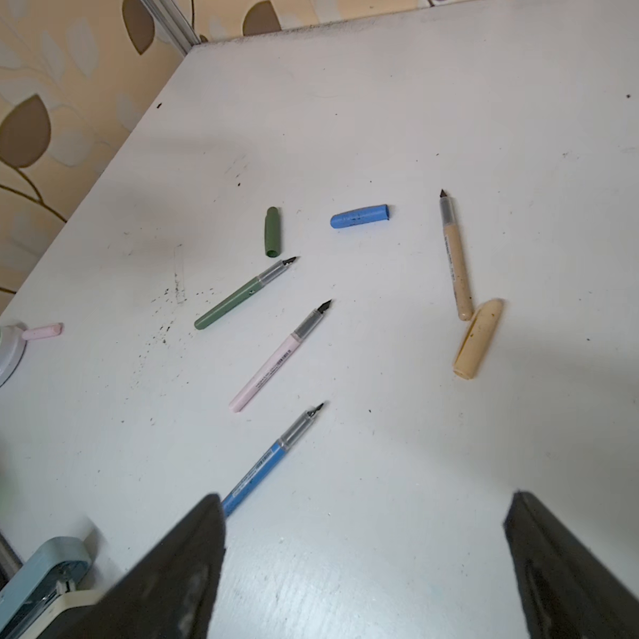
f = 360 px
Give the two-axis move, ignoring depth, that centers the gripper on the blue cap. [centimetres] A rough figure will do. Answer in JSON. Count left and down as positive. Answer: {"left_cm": -1, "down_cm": -1}
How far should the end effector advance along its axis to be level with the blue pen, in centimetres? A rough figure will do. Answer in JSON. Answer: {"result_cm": 15}
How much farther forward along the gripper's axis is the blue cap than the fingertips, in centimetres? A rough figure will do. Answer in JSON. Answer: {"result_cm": 28}
